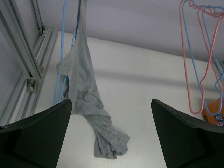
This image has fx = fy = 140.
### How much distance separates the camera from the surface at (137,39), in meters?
0.790 meters

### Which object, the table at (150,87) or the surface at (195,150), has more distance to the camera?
the table at (150,87)

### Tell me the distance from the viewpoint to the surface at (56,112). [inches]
4.4 inches

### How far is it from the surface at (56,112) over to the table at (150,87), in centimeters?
61.7 centimeters

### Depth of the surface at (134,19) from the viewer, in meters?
0.683 meters

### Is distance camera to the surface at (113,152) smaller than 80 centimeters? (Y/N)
Y

